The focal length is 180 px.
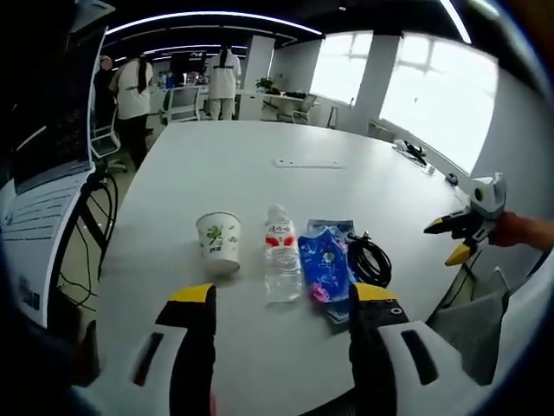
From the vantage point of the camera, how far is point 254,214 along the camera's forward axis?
378 millimetres

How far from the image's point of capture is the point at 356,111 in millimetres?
2855

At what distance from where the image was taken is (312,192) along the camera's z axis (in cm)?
48.6

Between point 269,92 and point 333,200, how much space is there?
11.542ft

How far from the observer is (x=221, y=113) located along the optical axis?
2490 mm

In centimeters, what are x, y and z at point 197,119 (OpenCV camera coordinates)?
(-118.6, -121.8, 214.9)

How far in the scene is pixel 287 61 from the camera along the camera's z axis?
179.23 inches

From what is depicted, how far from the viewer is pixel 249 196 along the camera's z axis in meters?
0.424

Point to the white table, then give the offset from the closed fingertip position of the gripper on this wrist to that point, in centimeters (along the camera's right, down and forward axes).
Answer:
(216, 173), offset (-17.8, -14.0, 35.0)

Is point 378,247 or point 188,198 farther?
point 188,198

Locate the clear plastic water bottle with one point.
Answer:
[281, 256]

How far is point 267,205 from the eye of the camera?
1.336ft

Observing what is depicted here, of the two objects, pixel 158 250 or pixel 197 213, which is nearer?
pixel 158 250

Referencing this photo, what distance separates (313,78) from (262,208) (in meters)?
4.696

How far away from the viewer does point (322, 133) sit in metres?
1.061

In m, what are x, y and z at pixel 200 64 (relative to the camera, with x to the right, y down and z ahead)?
(-1.369, -2.358, 2.123)

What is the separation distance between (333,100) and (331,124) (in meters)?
0.676

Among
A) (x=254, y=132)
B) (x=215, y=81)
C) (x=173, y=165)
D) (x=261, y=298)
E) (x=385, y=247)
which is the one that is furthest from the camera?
(x=215, y=81)

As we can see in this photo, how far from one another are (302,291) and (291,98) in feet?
11.738
